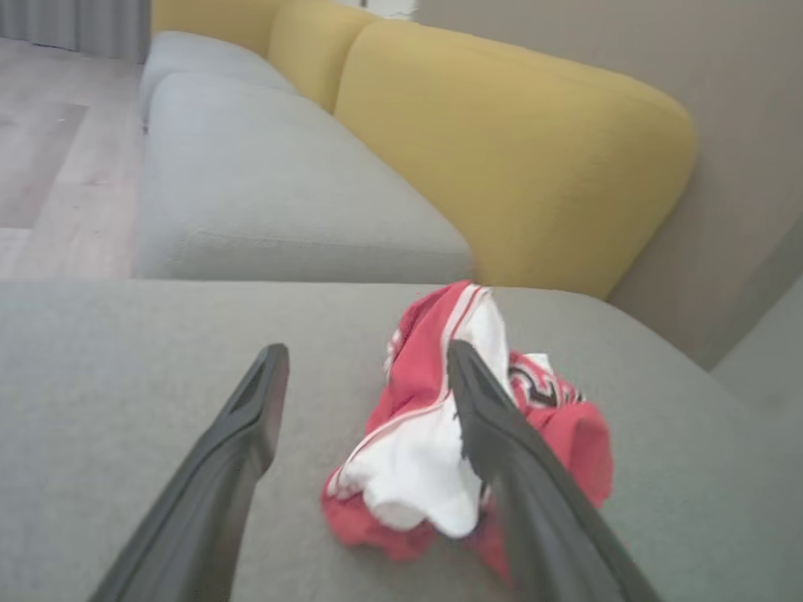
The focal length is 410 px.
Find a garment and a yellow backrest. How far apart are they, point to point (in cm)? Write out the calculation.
Garment: at (401, 494), depth ≈ 17.3 cm
Yellow backrest: at (534, 140), depth ≈ 73.0 cm
Gap in the image plane ≈ 49.2 cm
Depth gap = 73.0 − 17.3 = 55.7 cm
Total distance = √(gap in the image plane² + depth gap²) = √(49.2² + 55.7²) = 74.3 cm
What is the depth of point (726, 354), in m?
0.93
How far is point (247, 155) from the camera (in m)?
0.75
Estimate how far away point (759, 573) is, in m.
0.30
